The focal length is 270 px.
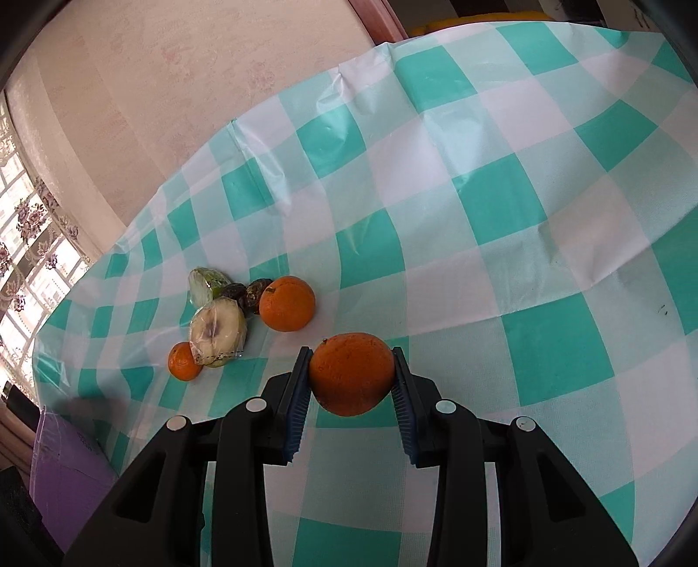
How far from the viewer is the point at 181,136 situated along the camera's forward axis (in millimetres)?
588

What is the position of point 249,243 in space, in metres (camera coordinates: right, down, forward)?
(-0.112, -0.050, 0.279)

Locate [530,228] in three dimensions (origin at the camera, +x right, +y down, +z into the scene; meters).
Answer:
(0.122, -0.042, 0.150)

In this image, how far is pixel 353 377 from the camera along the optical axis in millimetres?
96

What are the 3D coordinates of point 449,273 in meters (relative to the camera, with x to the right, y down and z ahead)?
(0.067, -0.011, 0.174)

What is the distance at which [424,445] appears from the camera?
2.57 inches

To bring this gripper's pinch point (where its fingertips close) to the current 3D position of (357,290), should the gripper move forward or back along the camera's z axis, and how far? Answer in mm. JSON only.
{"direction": "forward", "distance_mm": 79}

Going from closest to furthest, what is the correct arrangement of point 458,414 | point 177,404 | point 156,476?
point 156,476 < point 458,414 < point 177,404

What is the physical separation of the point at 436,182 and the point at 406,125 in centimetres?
5.3

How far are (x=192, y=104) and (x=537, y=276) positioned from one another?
2.727 ft

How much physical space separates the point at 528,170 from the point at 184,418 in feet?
0.764

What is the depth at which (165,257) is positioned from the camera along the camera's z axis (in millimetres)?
329

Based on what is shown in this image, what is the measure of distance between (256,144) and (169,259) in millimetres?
217

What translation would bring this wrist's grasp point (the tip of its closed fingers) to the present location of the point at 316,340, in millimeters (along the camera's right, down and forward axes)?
(-26, 1, 63)

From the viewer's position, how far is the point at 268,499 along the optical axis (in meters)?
0.118

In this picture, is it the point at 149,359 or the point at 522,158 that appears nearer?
the point at 522,158

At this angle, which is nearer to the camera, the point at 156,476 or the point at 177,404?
the point at 156,476

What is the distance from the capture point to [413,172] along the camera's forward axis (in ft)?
0.619

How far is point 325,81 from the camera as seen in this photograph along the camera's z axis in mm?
194

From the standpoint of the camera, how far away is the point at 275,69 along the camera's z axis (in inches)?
17.38

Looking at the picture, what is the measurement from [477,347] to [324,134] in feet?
0.709

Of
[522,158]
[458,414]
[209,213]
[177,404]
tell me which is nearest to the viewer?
[458,414]

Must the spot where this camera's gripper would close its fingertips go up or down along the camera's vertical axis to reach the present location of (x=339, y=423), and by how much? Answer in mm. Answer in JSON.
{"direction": "down", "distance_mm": 39}

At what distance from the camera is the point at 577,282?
0.388 ft

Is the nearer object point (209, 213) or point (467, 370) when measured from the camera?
point (467, 370)

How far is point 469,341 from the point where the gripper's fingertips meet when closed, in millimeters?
65

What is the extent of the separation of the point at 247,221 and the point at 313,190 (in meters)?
0.085
